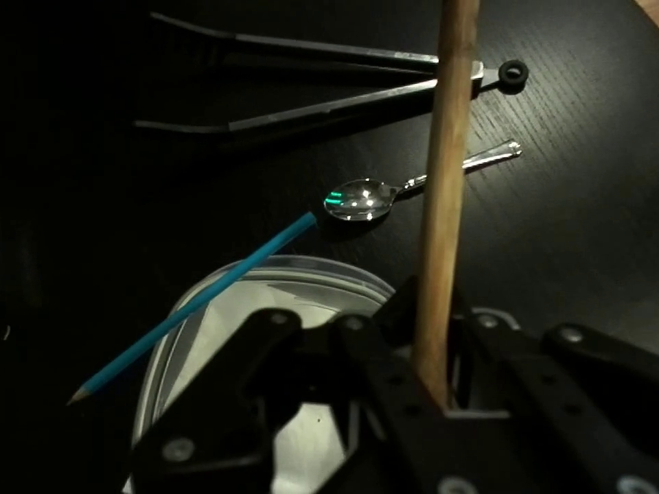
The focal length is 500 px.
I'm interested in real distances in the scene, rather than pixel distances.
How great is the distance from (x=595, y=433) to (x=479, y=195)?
1.076 ft

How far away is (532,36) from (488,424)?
433 mm

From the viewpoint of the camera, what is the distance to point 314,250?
1.291 feet

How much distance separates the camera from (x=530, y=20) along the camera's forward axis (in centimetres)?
44.1

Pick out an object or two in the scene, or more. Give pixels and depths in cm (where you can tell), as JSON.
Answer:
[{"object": "wooden spoon", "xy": [443, 206]}, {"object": "polished metal spoon", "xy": [360, 200], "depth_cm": 39.2}, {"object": "blue pencil", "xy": [195, 302], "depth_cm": 28.6}, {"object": "clear bowl", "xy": [309, 269]}]

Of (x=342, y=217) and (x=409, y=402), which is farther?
(x=342, y=217)

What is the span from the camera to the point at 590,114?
0.402m

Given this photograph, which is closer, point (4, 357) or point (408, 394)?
point (408, 394)

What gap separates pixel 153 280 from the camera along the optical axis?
404mm

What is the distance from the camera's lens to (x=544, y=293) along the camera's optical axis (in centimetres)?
35.7

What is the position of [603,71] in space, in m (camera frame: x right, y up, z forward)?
(0.224, 0.144, 0.414)

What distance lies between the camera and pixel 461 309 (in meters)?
0.133

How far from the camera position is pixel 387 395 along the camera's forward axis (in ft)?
0.288

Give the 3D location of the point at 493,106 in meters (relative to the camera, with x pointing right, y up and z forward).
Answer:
(0.135, 0.116, 0.417)

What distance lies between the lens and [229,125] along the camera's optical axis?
16.24 inches

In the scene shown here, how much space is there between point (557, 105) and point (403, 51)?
139 mm

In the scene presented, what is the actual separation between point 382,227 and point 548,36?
0.734 ft

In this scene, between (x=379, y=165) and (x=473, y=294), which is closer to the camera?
(x=473, y=294)
